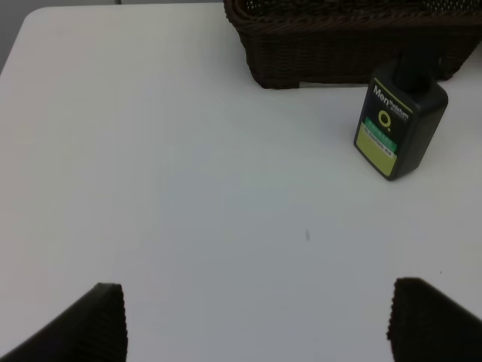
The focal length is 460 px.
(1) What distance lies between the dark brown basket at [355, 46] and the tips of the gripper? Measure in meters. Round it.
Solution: 0.40 m
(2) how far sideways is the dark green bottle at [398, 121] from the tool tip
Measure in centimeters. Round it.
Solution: 13 cm to the right
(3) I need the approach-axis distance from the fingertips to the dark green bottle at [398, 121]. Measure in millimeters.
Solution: 269 mm
